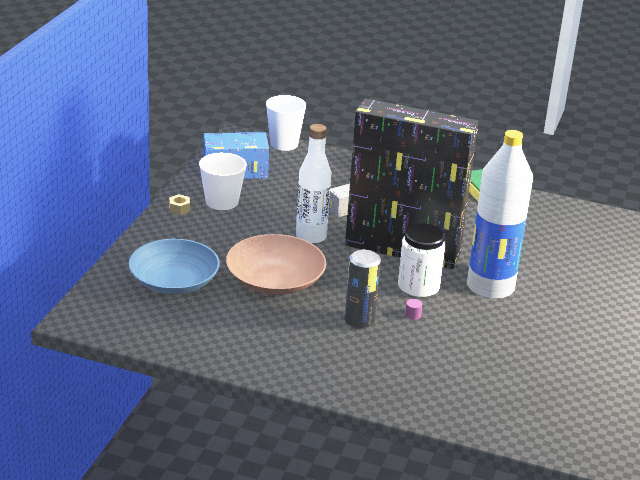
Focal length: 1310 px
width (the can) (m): 0.05
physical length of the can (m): 0.14
